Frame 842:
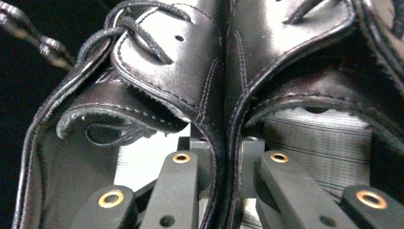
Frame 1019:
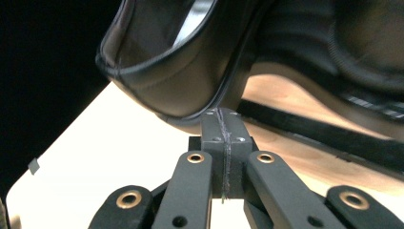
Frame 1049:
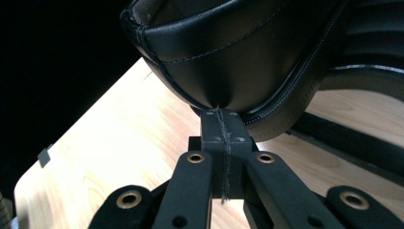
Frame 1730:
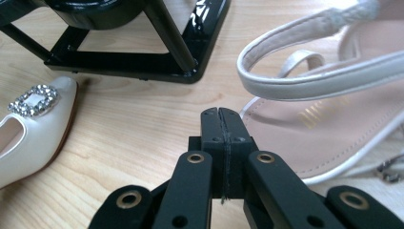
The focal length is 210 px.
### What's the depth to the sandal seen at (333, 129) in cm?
Roughly 13.6 centimetres.

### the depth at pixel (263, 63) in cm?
Roughly 19.5 centimetres.

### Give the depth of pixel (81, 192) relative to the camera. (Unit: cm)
Roughly 19.9 centimetres.

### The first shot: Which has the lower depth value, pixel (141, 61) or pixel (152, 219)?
Pixel (152, 219).

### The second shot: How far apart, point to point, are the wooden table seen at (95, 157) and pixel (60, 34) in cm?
Roughly 43.6 centimetres.

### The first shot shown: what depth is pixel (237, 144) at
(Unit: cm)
Roughly 8.0 centimetres.

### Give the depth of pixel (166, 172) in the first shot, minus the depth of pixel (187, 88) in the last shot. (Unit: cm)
-14.6 centimetres.

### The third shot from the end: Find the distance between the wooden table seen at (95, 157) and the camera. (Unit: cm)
Roughly 37.1 centimetres.

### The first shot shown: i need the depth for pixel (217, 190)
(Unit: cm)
Roughly 8.4 centimetres.

